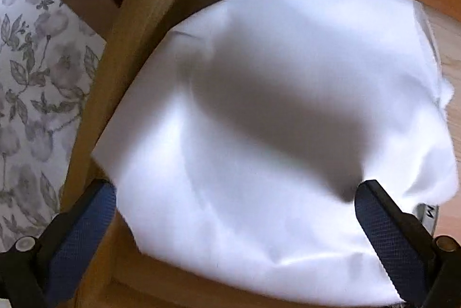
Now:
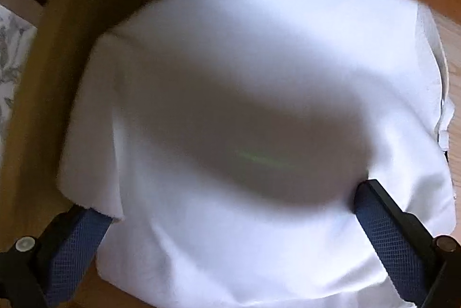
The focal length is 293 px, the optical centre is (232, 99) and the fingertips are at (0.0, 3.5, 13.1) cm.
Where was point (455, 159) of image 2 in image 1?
[454, 138]
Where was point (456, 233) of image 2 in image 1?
[460, 205]
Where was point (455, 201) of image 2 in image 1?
[458, 176]
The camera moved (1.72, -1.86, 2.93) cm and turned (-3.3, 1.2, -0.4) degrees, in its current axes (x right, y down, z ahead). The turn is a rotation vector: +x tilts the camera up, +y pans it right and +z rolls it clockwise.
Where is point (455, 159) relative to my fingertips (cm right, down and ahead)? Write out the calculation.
Match in image 1: (454, 138)
Lens distortion: too large to triangulate
Depth ≈ 14.4 cm
Right of the camera ≈ 14.2 cm
Down from the camera ≈ 3.8 cm
Offset = (right, down, depth) - fingertips = (14.2, 3.8, 14.4) - (0.0, 3.5, 13.1) = (14.2, 0.3, 1.3) cm
Is that point where the fingertips would close? no
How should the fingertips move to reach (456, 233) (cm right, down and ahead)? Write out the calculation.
Match in image 1: (460, 205)
Lens distortion: too large to triangulate
Depth ≈ 13.9 cm
Right of the camera ≈ 15.1 cm
Down from the camera ≈ 9.1 cm
Offset = (right, down, depth) - fingertips = (15.1, 9.1, 13.9) - (0.0, 3.5, 13.1) = (15.1, 5.6, 0.8) cm
Is that point where the fingertips would close? no
